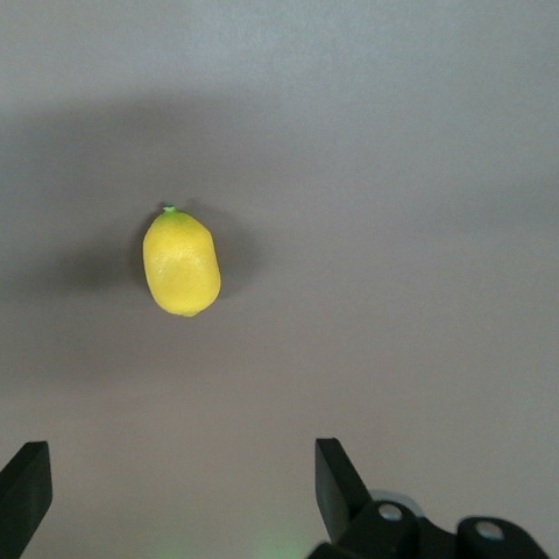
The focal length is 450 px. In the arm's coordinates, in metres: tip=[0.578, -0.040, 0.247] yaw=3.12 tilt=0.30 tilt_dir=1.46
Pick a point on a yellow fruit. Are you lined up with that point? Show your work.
Yellow fruit: at (183, 276)
Spot straight below the gripper: (203, 253)
Offset right in the image ≈ -0.016 m
Offset up in the image ≈ -0.016 m
Image right, in the arm's axes = (cos(yaw), sin(yaw)) = (cos(3.12), sin(3.12)) = (-1.000, 0.022)
Image up, in the arm's axes = (-sin(yaw), cos(yaw)) = (-0.022, -1.000)
Move = offset right × image right + offset up × image up = -0.016 × (-1.000, 0.022) + (-0.016) × (-0.022, -1.000) = (0.016, 0.016) m
Target = tip + move = (0.578, -0.040) + (0.016, 0.016) = (0.594, -0.024) m
Length of the move = √(0.016² + 0.016²) = 0.023 m
Lined up (within 0.02 m)? 0.023 ≥ 0.02, so no
